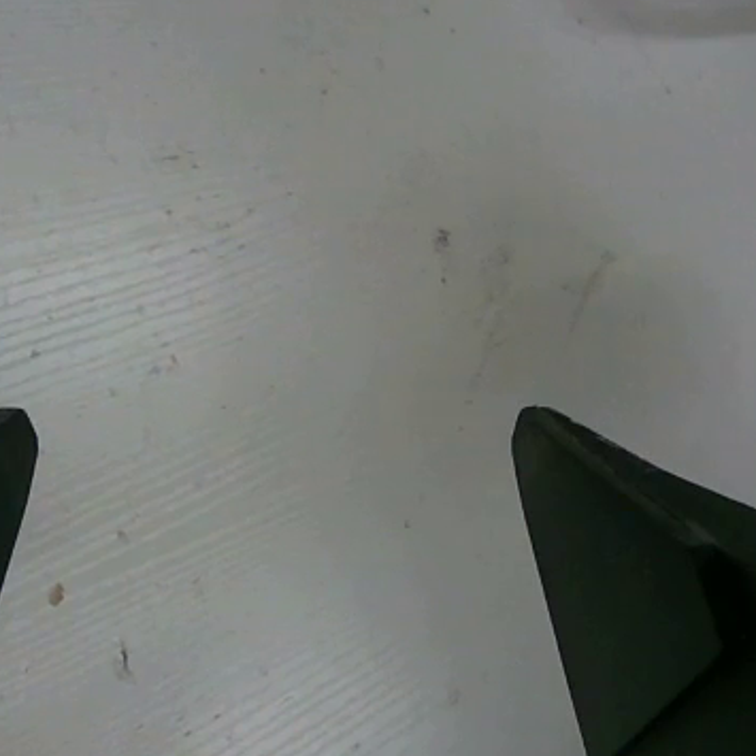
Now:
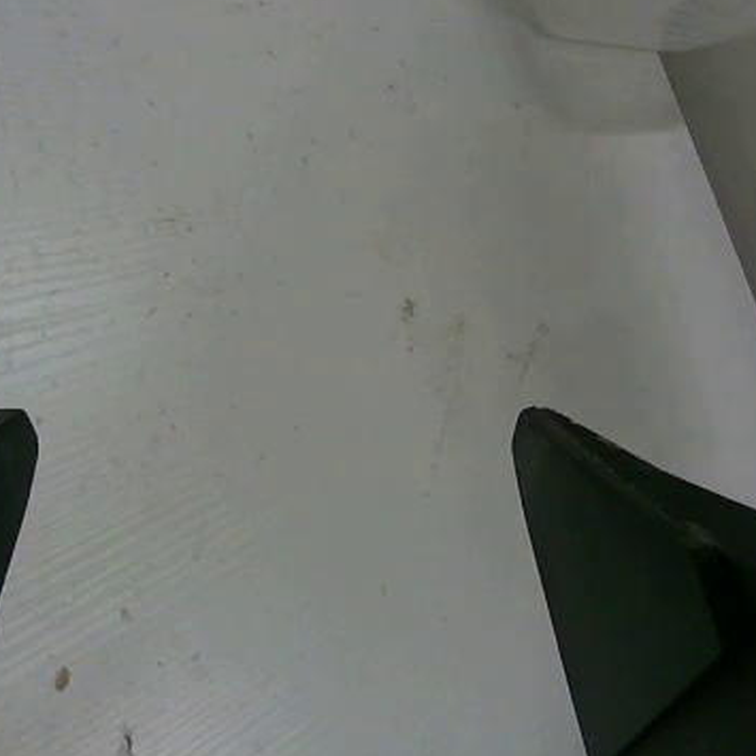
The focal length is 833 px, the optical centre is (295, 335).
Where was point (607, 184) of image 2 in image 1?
[694, 99]
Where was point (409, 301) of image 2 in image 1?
[444, 231]
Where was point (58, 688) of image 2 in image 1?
[53, 603]
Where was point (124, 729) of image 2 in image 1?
[120, 645]
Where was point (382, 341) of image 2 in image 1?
[410, 272]
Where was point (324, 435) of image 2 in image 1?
[342, 367]
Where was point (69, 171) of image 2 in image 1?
[67, 115]
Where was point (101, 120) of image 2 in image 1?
[100, 64]
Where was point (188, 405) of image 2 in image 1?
[191, 338]
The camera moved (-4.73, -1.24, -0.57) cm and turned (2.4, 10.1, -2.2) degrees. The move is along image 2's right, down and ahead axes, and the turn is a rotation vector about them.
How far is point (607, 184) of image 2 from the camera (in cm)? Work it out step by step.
Match in image 1: (694, 99)
Lens distortion: small
Corrected for the turn = (694, 99) rotated by (-2.4, -10.1, 2.2) degrees = (530, 162)
Shift in x = 530 - 607 = -77 px
Pixels from centre = 530 - 295 = 235 px
Depth = (focal length * move right - pixels from centre * move ahead) / shift = (833 * (-4.73) - 235 * (-0.57)) / (-77) = (-3940.09 - (-133.95)) / (-77) = -3806.14 / (-77) = 49.4 cm
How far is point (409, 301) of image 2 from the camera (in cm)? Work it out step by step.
Match in image 1: (444, 231)
Lens distortion: small
Corrected for the turn = (444, 231) rotated by (-2.4, -10.1, 2.2) degrees = (298, 271)
Shift in x = 298 - 409 = -111 px
Pixels from centre = 298 - 295 = 3 px
Depth = (focal length * move right - pixels from centre * move ahead) / shift = (833 * (-4.73) - 3 * (-0.57)) / (-111) = (-3940.09 - (-1.71)) / (-111) = -3938.38 / (-111) = 35.5 cm
